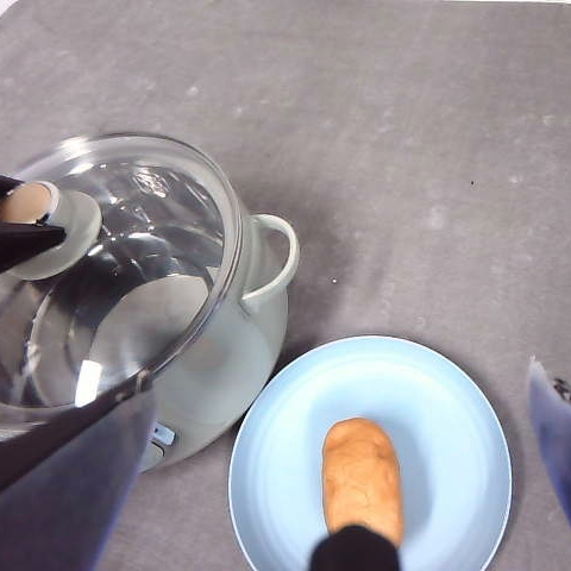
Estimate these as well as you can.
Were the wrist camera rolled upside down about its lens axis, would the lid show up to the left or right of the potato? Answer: right
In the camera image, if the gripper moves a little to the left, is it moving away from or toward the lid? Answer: toward
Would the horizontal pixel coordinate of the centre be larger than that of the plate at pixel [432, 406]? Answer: no
